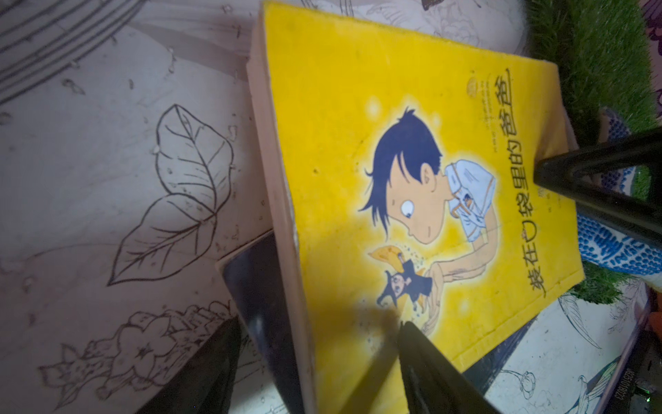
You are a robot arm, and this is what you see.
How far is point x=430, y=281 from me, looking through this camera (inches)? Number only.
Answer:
4.0
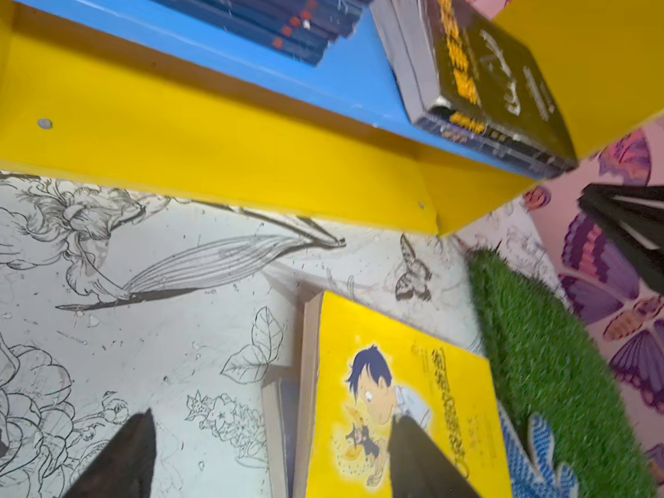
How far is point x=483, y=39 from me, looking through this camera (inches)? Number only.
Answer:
14.6
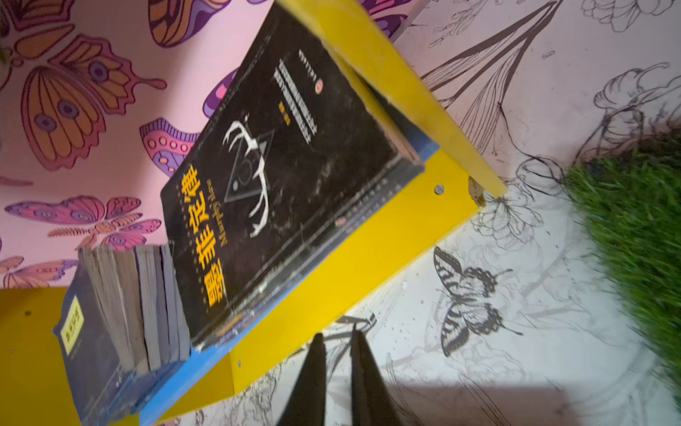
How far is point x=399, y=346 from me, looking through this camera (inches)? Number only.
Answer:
10.5
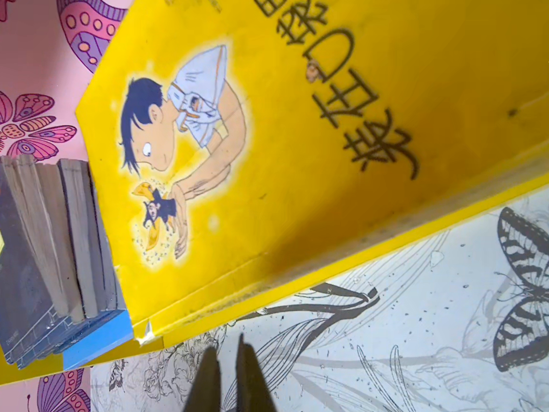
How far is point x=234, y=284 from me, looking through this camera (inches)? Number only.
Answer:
5.0
